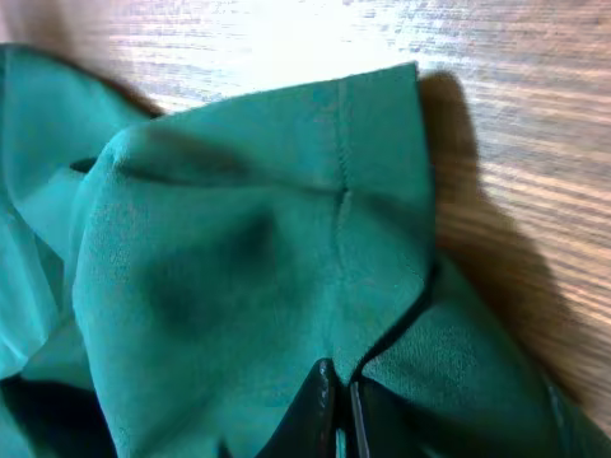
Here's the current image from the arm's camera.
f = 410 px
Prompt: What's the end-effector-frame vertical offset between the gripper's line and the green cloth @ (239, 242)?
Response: 16 mm up

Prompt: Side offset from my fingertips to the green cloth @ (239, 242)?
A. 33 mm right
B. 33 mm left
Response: B

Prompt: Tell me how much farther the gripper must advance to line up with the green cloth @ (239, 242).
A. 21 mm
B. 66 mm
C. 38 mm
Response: C

